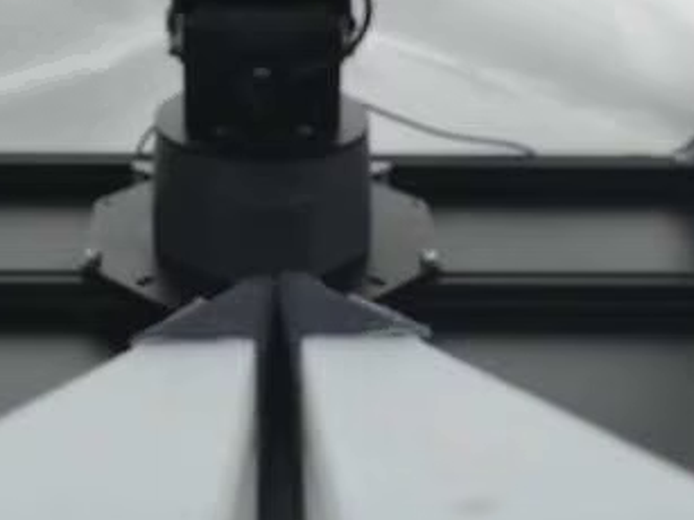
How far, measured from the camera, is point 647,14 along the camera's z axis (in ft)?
3.323

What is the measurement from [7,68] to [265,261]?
392mm

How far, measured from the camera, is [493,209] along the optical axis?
3.032ft

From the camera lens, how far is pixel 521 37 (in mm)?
1055

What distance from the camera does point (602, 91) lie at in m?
1.039

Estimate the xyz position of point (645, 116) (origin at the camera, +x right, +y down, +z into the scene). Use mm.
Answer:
(208, -101, 1016)

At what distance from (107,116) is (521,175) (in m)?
0.309

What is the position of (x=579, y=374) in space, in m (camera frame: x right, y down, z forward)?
(0.120, 0.059, 0.750)

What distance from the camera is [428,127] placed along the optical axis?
101.5cm

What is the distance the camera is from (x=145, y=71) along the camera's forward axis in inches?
43.59

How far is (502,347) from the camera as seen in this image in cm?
77.2

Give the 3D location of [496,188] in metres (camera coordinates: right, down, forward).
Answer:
(0.097, -0.047, 0.947)

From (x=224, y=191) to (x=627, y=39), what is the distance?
38.9 cm

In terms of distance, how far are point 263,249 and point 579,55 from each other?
37.1 centimetres

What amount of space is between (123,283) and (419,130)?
309 millimetres

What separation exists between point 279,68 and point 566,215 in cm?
27.6

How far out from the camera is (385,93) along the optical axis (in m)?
1.060

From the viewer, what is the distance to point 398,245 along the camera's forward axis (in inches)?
32.32
